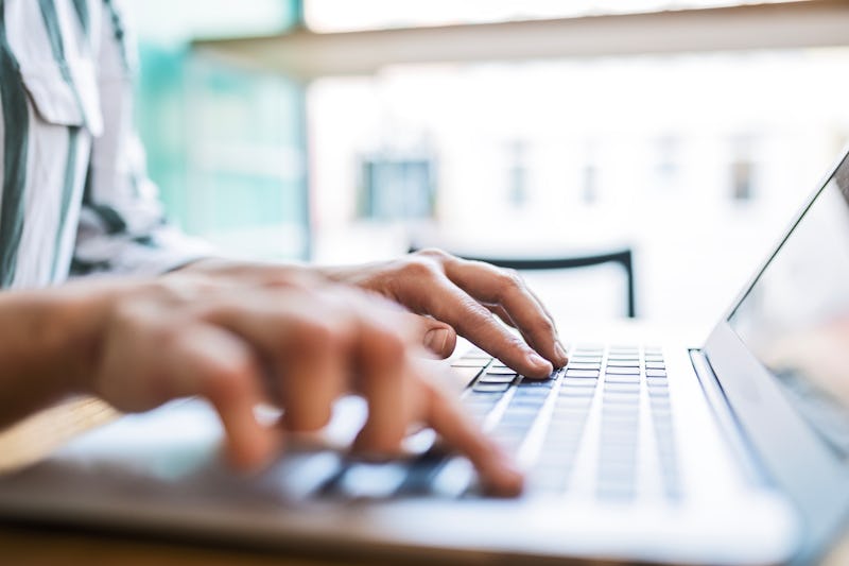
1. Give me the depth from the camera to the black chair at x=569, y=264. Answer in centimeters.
213.7 cm
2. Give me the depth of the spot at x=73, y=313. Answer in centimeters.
77.6 cm
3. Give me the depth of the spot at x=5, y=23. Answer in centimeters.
138.5 cm
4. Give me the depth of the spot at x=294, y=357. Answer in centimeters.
71.7 cm
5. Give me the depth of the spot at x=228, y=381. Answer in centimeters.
70.3 cm
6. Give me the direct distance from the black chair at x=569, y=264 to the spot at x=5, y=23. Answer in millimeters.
1061 mm
